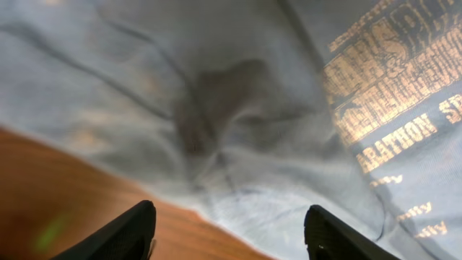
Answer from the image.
Relative to the gripper's fingertips, the cloth seen at (270, 107) is positioned 2 cm to the right, 3 cm up and 5 cm forward.
